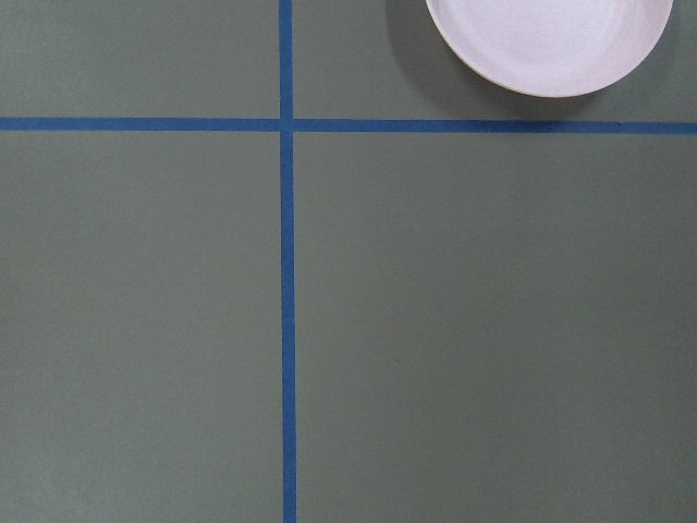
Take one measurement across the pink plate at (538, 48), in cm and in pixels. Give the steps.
Real size ~ 15.3 cm
Edges: (452, 48), (651, 48)
Size in pixels = 651 - 452 = 199 px
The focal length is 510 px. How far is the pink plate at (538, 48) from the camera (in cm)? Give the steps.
Depth = focal length * real size / size in pixels = 510 * 15.3 / 199 = 39.2 cm
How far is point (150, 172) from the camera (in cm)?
38.8
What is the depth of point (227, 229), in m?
0.39
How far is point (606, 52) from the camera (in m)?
0.40
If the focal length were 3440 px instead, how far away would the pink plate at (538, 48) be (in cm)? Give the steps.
Depth = focal length * real size / size in pixels = 3440 * 15.3 / 199 = 264.5 cm
